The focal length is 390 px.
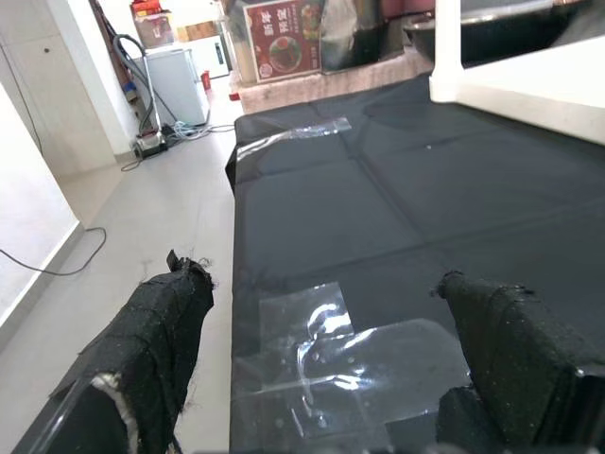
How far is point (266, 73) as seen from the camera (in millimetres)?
1027

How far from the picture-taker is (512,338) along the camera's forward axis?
0.238ft

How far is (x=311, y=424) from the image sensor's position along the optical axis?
16.6 cm

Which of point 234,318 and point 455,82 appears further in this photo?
point 455,82

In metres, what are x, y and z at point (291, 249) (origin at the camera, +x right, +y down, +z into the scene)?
(-0.012, 0.016, 0.288)

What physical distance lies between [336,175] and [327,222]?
0.311 ft

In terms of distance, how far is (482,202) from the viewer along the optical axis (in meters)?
0.300

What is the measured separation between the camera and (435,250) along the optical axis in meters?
0.257

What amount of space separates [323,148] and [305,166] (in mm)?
55

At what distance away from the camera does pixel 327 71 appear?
1018mm

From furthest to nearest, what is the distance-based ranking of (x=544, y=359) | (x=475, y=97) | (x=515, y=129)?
1. (x=475, y=97)
2. (x=515, y=129)
3. (x=544, y=359)

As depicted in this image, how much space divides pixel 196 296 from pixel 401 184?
28.5cm

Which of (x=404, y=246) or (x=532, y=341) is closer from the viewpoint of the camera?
(x=532, y=341)

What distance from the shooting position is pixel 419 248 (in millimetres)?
262

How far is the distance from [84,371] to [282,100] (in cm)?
103.5

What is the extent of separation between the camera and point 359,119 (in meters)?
0.559

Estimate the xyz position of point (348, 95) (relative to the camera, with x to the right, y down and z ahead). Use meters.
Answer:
(0.075, -0.243, 0.708)

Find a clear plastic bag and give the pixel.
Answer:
(331, 355)
